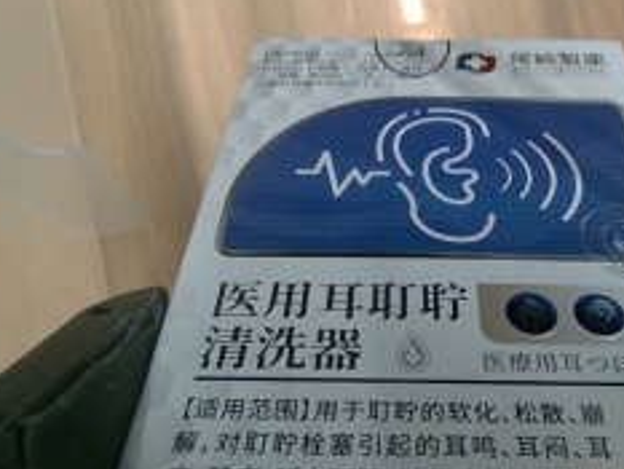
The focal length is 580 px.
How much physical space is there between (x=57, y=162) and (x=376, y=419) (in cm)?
14.2

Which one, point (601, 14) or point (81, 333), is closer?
point (81, 333)

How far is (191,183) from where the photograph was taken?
0.184 meters

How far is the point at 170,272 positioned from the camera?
181 millimetres

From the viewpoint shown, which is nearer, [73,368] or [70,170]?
[73,368]

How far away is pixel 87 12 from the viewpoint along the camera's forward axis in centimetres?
18.4

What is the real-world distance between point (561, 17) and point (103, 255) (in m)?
0.174

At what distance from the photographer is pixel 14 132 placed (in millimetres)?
179

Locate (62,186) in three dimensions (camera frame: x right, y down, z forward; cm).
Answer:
(-7.1, -1.4, 18.0)

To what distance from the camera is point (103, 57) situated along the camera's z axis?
0.603ft

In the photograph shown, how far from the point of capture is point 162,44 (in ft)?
0.609

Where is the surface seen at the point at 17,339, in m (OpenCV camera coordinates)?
(-0.082, 0.030, 0.176)

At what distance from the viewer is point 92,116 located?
0.598 ft

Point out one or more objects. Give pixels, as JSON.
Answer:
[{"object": "ear-wash carton", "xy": [437, 347]}]

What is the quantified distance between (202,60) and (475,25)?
92 millimetres

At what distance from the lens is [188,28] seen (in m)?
0.187

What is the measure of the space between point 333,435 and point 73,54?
15.3 cm
